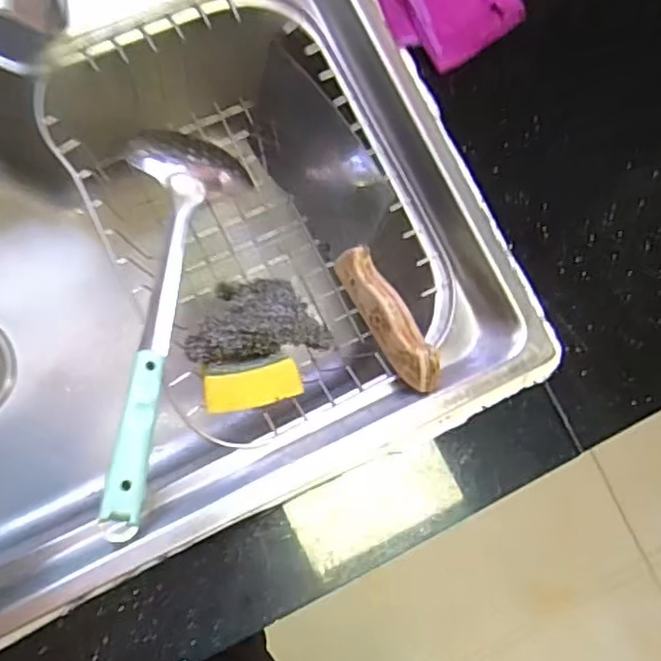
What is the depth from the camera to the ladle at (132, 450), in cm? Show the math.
Edge pixels: (163, 132), (132, 540)
True span across the line of sight ≈ 29.2 cm
Span in the image = √((163 − 132)² + (540 − 132)²) = 409 px
Focal length ≈ 660 px
Distance = focal length × true span ÷ span in the image = 660 × 29.2 ÷ 409 = 47.1 cm
